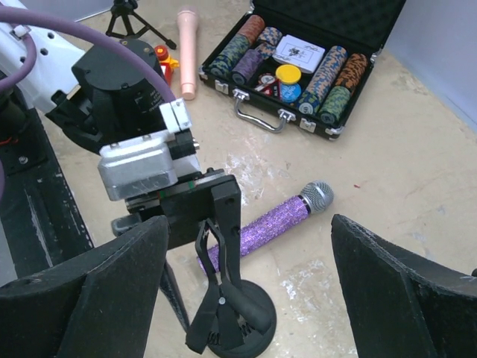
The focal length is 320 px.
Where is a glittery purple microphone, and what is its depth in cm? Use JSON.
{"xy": [310, 203], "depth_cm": 50.6}
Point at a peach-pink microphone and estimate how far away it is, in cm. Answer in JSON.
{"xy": [187, 15], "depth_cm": 68.0}
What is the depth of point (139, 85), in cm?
23.4
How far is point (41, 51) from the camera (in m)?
0.284
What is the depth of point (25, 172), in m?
0.556
